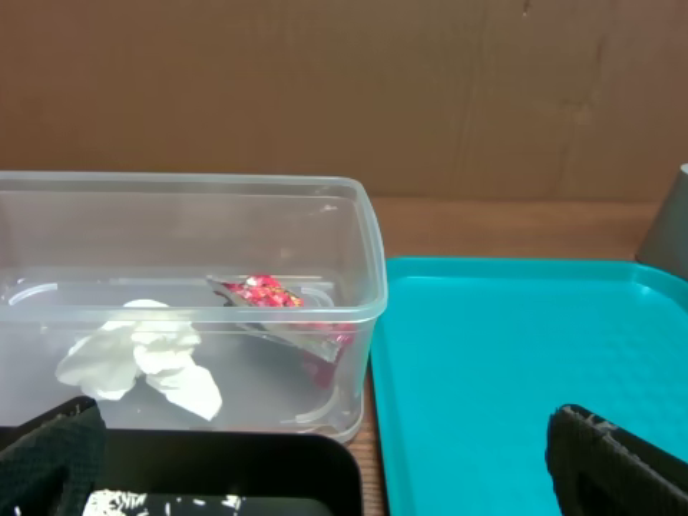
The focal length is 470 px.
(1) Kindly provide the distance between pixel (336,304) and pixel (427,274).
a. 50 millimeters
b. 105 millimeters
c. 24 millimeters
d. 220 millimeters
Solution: b. 105 millimeters
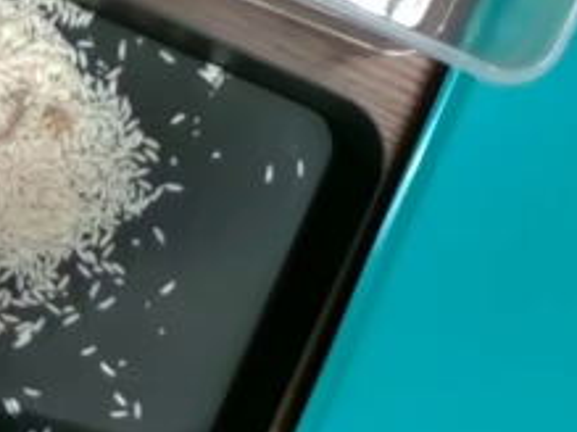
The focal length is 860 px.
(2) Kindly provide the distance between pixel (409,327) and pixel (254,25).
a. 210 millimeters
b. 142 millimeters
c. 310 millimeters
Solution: b. 142 millimeters
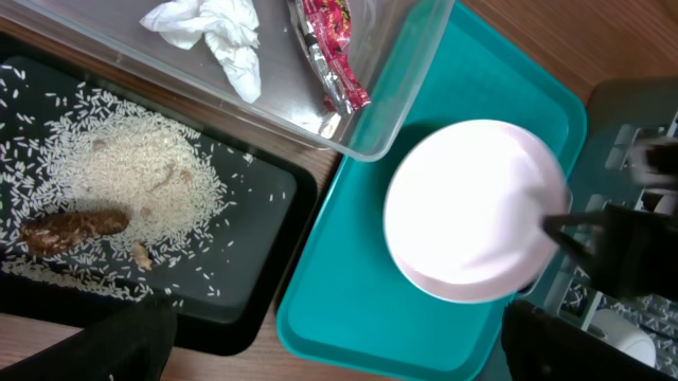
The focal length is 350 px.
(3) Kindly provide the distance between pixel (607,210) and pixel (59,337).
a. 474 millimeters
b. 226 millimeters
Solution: a. 474 millimeters
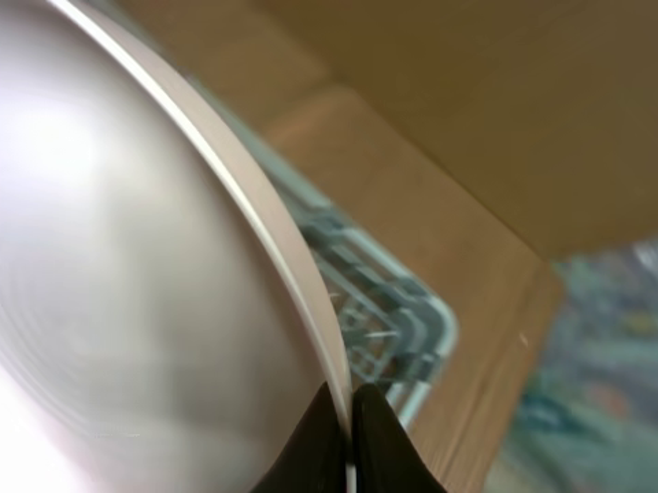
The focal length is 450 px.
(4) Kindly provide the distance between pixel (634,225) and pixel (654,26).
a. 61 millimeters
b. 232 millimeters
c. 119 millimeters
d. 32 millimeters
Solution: b. 232 millimeters
